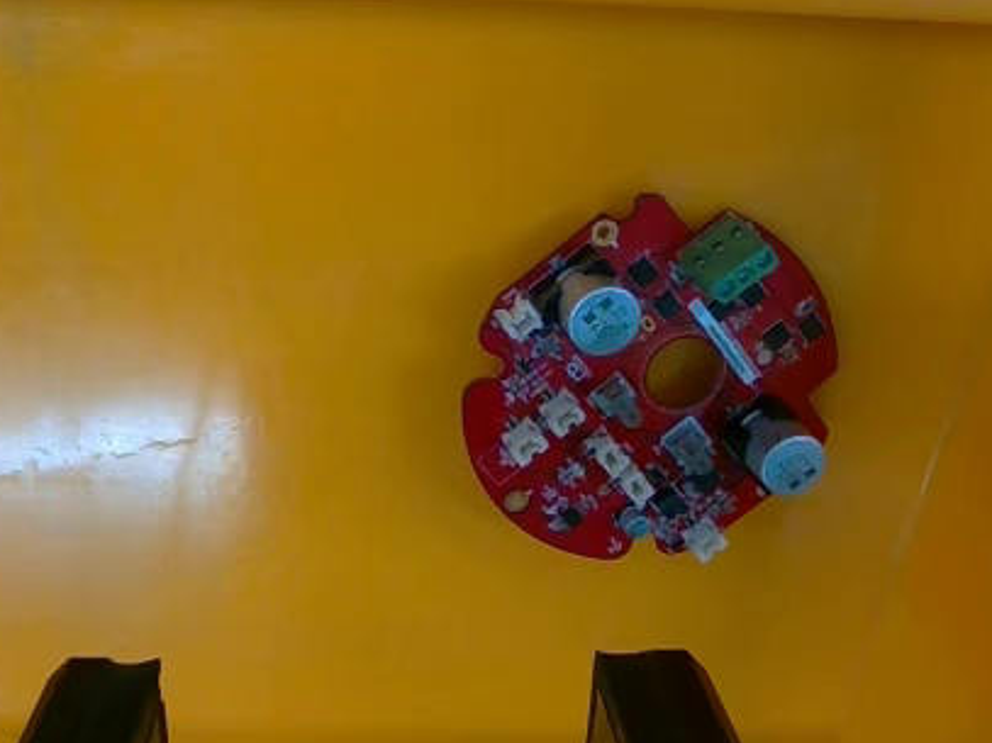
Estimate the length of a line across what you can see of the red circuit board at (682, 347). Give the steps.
Actual span ≈ 9.1 cm
Edges: (512, 518), (784, 246)
Span in the image = √((784 − 512)² + (518 − 246)²) = 385 px
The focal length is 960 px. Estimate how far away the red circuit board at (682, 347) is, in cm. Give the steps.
Depth = focal length × actual span ÷ span in the image = 960 × 9.1 ÷ 385 = 22.7 cm
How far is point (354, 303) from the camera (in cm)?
22.4
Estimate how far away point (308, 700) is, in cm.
28.0
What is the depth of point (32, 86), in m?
0.201
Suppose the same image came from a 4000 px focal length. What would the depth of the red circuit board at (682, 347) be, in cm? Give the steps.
Depth = focal length × actual span ÷ span in the image = 4000 × 9.1 ÷ 385 = 94.5 cm
